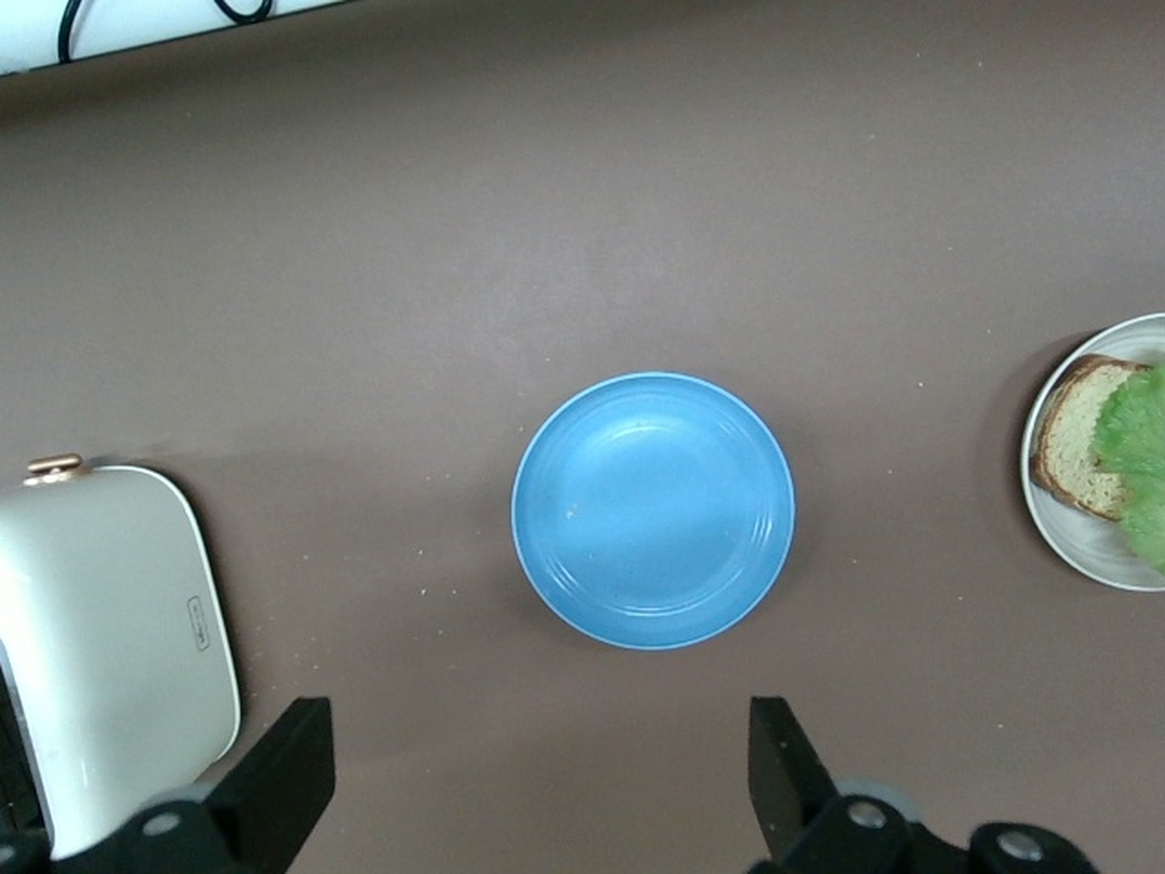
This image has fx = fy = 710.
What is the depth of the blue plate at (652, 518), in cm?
50.2
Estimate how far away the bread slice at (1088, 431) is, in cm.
49.4
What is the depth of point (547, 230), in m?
0.498
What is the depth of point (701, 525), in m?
0.512
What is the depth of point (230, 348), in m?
0.506
